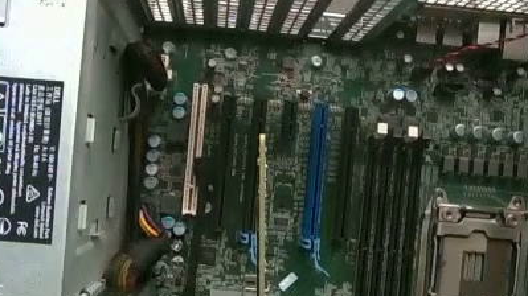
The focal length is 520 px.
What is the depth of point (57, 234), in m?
0.206
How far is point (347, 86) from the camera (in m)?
0.357
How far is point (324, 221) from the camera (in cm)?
35.6
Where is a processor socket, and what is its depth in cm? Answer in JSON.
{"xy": [475, 249], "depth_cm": 35.7}
